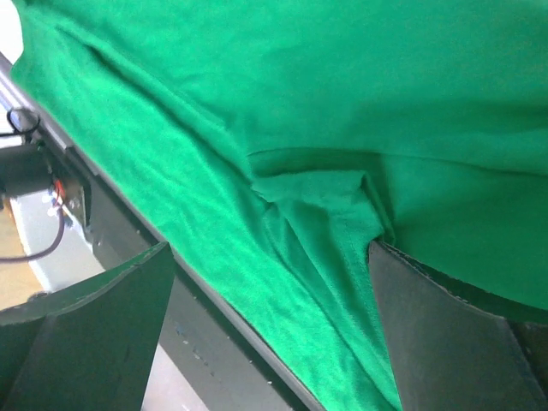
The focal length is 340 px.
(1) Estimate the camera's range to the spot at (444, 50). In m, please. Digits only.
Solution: 0.120
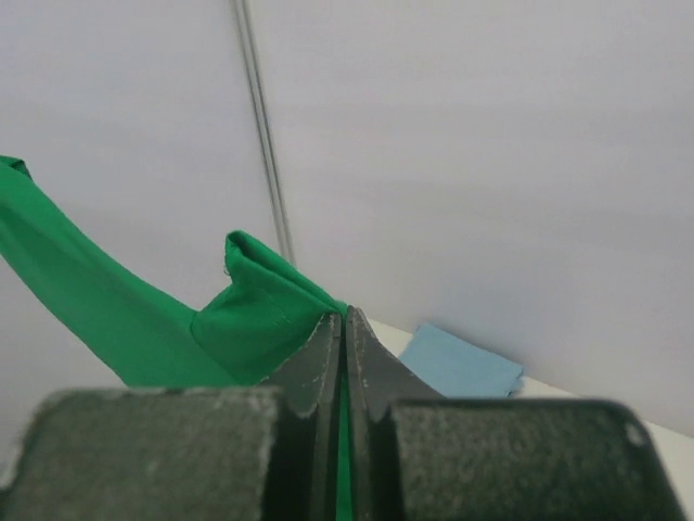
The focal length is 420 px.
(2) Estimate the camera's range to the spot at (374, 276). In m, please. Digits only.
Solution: 1.108
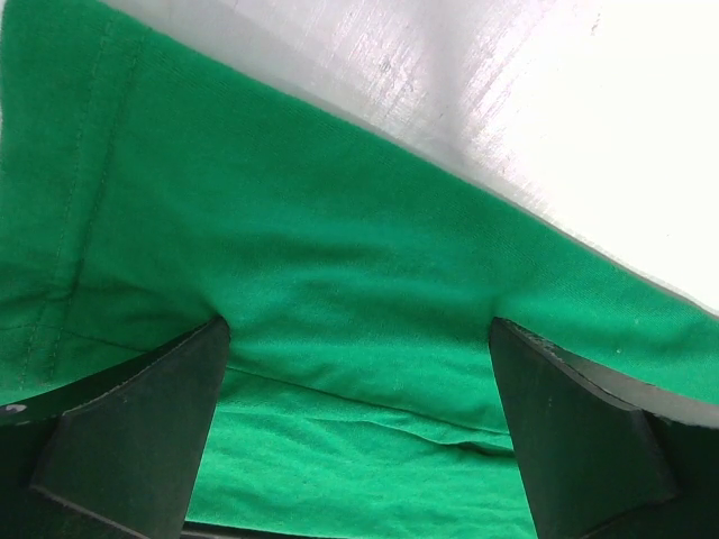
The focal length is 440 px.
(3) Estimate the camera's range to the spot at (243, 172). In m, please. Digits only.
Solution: 0.111
